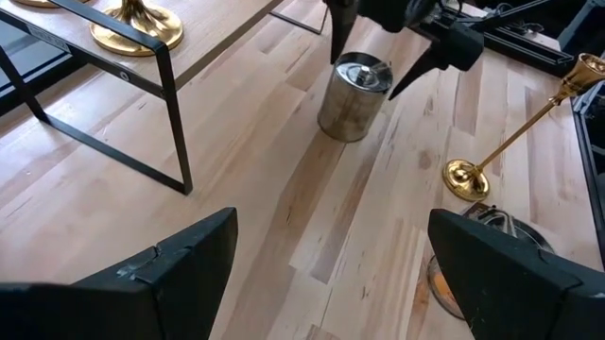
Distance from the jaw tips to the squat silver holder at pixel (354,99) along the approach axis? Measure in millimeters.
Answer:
Roughly 282 mm.
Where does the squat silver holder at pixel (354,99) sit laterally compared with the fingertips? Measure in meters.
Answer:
Right 0.05 m.
